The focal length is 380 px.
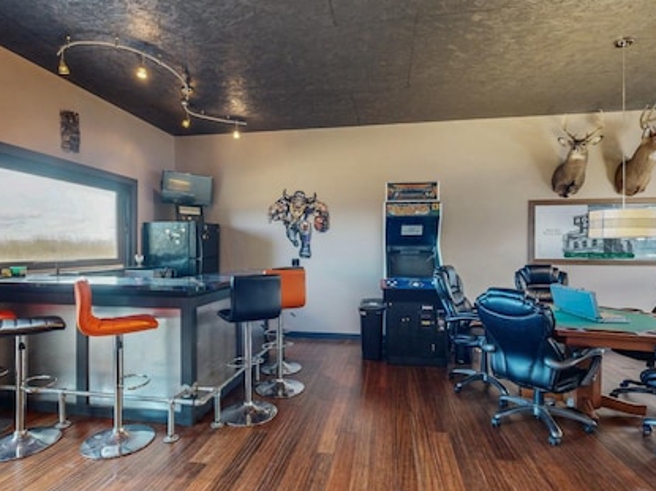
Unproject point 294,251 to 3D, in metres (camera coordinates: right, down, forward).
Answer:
(-0.49, 0.09, 5.49)

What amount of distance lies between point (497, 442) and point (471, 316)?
1.21 m

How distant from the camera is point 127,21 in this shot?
2.79 metres

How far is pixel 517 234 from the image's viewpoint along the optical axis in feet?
16.5

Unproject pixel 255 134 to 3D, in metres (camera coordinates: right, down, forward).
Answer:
(-1.07, -1.61, 5.53)

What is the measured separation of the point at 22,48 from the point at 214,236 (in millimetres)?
2791

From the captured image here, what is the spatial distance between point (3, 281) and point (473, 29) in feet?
13.7

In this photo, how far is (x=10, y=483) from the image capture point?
83.0 inches

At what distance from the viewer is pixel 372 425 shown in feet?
9.29

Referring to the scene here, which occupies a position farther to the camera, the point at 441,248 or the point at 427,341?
the point at 441,248

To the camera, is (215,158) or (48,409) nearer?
(48,409)

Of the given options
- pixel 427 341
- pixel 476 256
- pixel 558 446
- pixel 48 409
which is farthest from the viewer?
pixel 476 256

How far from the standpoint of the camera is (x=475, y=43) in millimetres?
3144

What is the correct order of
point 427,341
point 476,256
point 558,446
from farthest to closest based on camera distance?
point 476,256 → point 427,341 → point 558,446

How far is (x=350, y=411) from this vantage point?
10.1ft

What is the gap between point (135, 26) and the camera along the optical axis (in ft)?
9.35

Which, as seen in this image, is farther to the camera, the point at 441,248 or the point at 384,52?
the point at 441,248

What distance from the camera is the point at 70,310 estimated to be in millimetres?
2996

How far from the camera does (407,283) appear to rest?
4.27m

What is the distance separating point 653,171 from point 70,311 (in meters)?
6.48

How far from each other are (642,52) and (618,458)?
325 cm

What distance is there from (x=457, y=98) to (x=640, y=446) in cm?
354

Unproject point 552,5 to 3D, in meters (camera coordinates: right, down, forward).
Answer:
(1.54, -1.65, 2.65)
